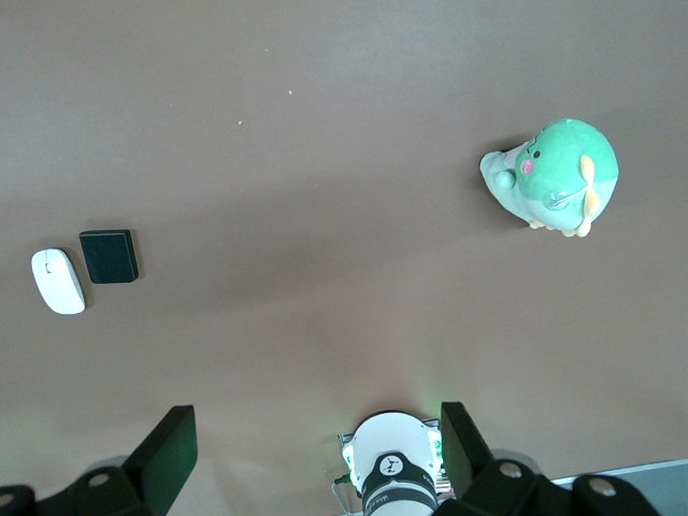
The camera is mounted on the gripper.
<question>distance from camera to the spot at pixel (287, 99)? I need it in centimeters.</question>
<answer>about 58.0 centimeters</answer>
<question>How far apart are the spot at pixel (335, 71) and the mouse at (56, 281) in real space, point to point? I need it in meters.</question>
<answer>about 0.540 meters</answer>
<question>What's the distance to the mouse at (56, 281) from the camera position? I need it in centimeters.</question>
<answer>about 65.4 centimeters</answer>
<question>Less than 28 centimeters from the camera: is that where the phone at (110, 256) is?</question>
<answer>nope</answer>
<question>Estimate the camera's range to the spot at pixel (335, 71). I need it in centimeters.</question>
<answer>about 56.7 centimeters</answer>
